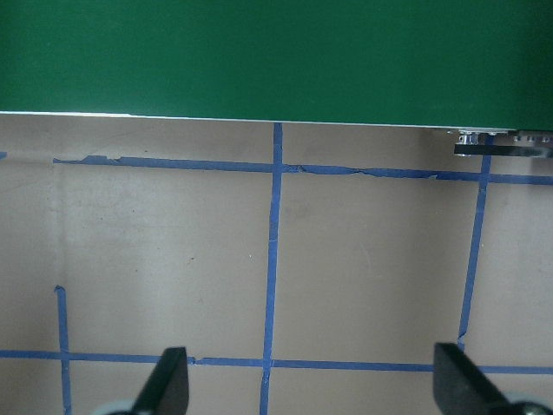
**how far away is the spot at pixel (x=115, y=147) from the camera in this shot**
44.5 centimetres

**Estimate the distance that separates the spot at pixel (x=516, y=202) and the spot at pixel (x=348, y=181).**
19.7 centimetres

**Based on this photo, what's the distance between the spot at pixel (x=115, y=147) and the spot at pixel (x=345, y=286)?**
30.8 centimetres

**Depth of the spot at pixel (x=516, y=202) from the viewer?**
45.9 centimetres

